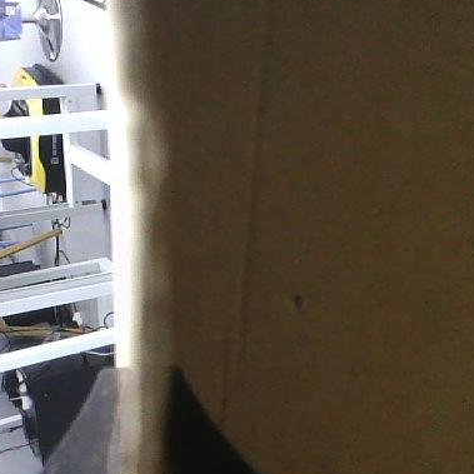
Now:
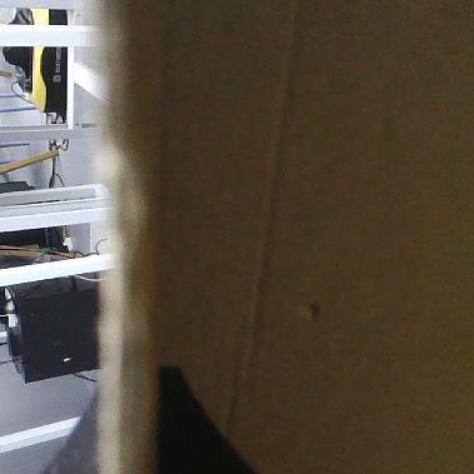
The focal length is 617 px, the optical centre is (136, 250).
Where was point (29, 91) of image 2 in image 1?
[29, 175]
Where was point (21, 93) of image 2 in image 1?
[21, 177]
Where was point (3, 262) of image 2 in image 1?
[13, 343]
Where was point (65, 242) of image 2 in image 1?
[74, 317]
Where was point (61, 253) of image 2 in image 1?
[71, 329]
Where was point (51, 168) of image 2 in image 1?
[56, 246]
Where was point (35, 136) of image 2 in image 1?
[38, 217]
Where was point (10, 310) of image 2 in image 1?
[23, 392]
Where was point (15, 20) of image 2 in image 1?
[11, 111]
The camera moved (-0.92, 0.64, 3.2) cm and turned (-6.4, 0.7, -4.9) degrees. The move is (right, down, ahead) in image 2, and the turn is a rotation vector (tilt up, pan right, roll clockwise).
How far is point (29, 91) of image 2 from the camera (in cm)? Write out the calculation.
Match in image 1: (29, 175)
Lens distortion: small
Without the rotation = (29, 175) rotated by (6.4, -0.7, 4.9) degrees = (29, 94)
Shift in y = 94 - 91 = 3 px, too small to triangulate
Depth by eye ≈ 342.2 cm
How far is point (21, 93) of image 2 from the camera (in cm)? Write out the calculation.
Match in image 1: (21, 177)
Lens distortion: small
Without the rotation = (21, 177) rotated by (6.4, -0.7, 4.9) degrees = (21, 95)
Shift in y = 95 - 93 = 2 px, too small to triangulate
Depth by eye ≈ 362.8 cm
